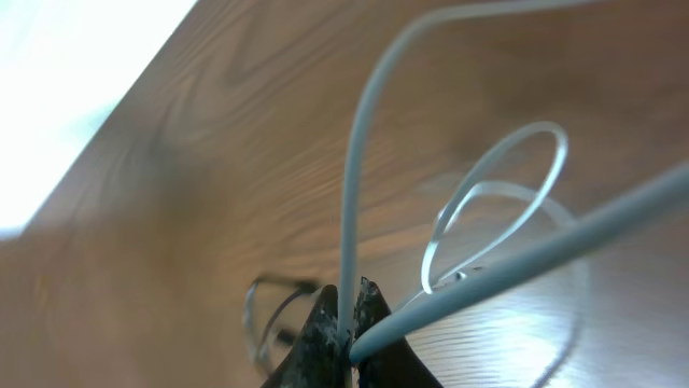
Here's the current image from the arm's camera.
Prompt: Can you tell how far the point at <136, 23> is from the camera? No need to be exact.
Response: 41 centimetres.

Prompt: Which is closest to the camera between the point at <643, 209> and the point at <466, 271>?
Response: The point at <643, 209>.

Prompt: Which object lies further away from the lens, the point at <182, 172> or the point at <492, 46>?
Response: The point at <182, 172>.

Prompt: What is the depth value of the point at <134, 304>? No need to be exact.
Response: 63 centimetres.

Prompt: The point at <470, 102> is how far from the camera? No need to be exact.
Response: 27 centimetres.

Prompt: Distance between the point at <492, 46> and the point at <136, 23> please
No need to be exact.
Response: 39 centimetres.

